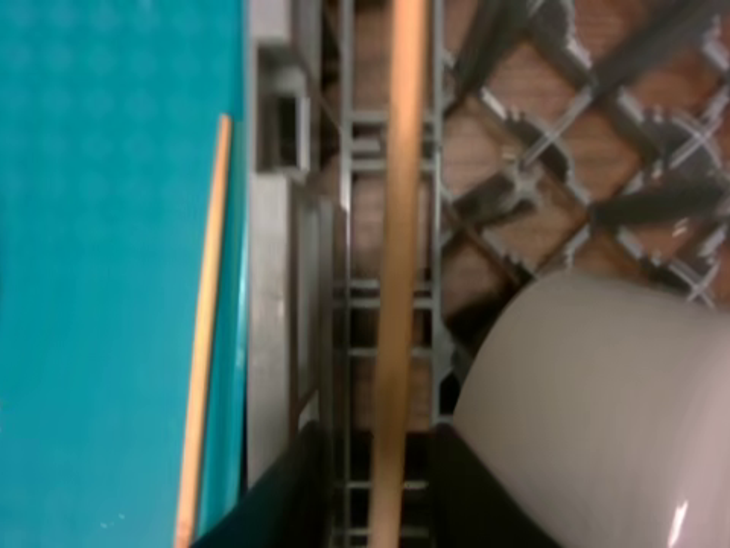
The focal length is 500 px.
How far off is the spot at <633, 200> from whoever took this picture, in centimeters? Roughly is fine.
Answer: Roughly 19 centimeters.
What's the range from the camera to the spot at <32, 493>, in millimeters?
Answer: About 215 millimeters.
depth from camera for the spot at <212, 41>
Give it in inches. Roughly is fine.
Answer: Roughly 8 inches.
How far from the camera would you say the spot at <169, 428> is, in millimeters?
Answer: I'd say 211 millimeters.
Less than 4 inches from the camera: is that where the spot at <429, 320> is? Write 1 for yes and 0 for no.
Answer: 0
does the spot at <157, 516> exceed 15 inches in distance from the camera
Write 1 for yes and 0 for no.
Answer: 0
